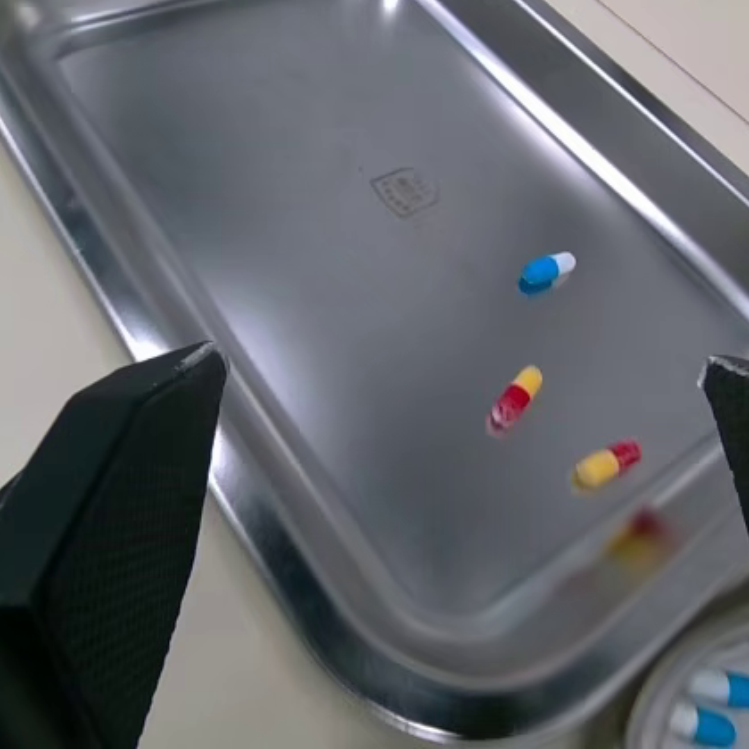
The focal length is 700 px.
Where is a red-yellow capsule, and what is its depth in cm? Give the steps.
Position in the image: (523, 391)
Opposite edges: (490, 432), (537, 369)
Apparent size = sqrt((537 - 490)^2 + (432 - 369)^2) = 79 px
Physical size ≈ 2.4 cm
Depth = focal length * physical size / apparent size = 700 * 2.4 / 79 = 21.3 cm
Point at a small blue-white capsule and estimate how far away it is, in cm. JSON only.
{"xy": [692, 723], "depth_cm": 16.2}
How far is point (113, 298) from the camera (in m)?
0.182
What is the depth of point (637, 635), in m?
0.157
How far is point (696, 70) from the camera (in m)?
0.335
